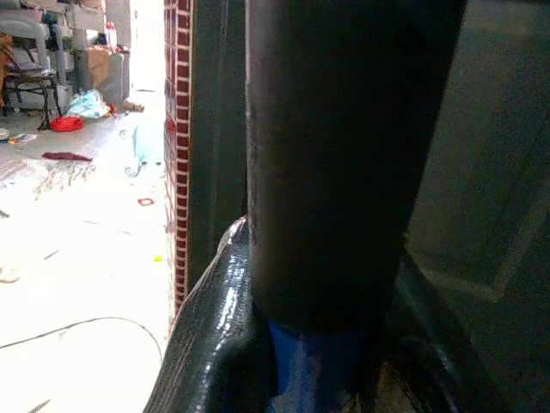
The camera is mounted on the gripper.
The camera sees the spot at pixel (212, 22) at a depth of 44.2cm.
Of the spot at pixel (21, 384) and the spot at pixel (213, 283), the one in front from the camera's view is the spot at pixel (213, 283).
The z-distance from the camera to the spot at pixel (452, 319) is 6.1cm.
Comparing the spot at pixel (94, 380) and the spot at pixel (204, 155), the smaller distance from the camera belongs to the spot at pixel (204, 155).
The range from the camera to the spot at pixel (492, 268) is 49.8cm.
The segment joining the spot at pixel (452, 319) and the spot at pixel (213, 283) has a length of 4.3cm.
